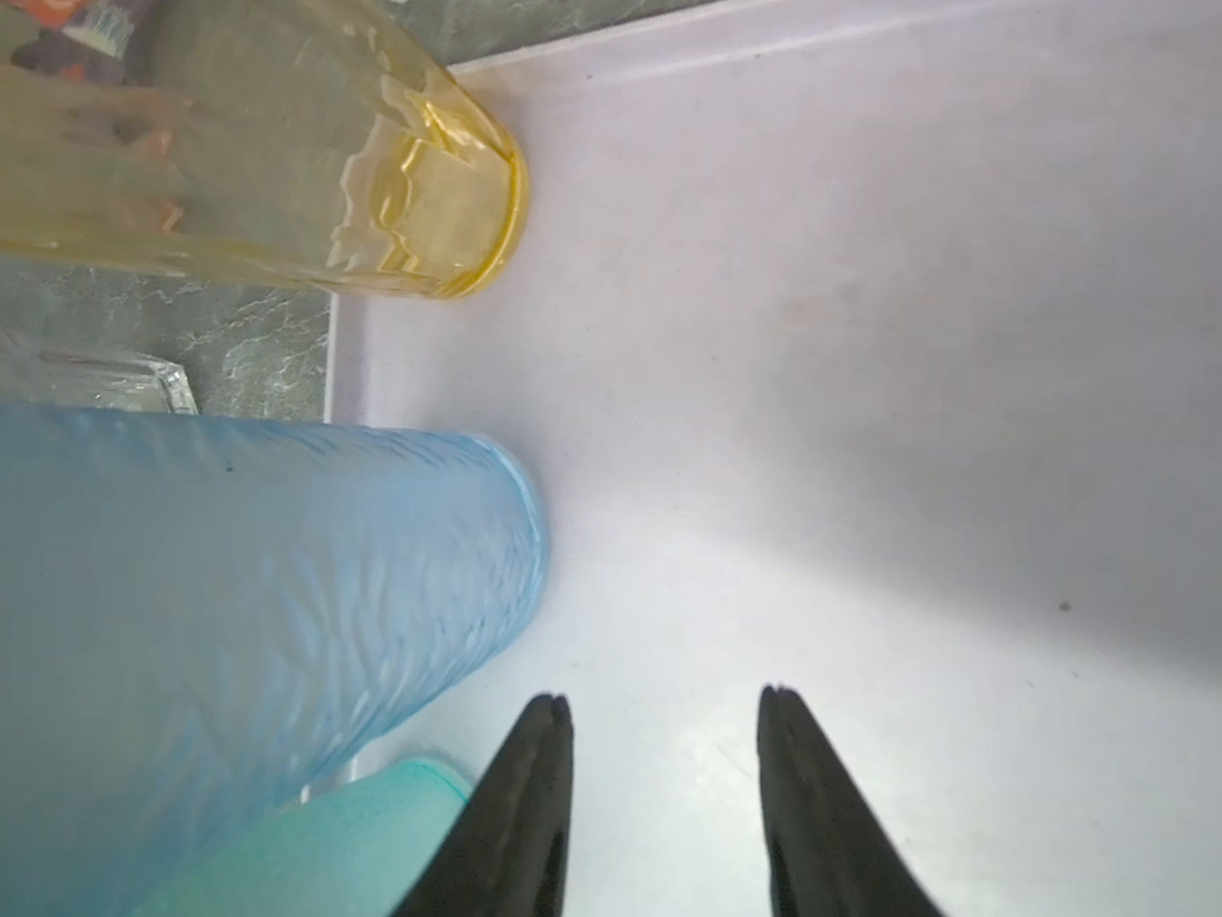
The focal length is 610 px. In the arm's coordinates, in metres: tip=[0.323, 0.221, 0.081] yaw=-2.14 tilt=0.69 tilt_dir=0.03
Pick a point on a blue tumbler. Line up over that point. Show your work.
Blue tumbler: at (132, 612)
Going straight down, the gripper lands at: (767, 604)
Gap right in the image ≈ -0.060 m
Gap up in the image ≈ 0.019 m
Image right, in the arm's axes = (cos(yaw), sin(yaw)) = (cos(-2.14), sin(-2.14)) = (-0.539, -0.842)
Image up, in the arm's axes = (-sin(yaw), cos(yaw)) = (0.842, -0.539)
Move = gap right · image right + gap up · image up = -0.060 · (-0.539, -0.842) + 0.019 · (0.842, -0.539) = (0.048, 0.040) m
New position = tip + move = (0.323, 0.221) + (0.048, 0.040) = (0.371, 0.261) m
Length of the move = √(0.048² + 0.040²) = 0.062 m
Already lined up (within 0.02 m)? 0.062 ≥ 0.02, so no
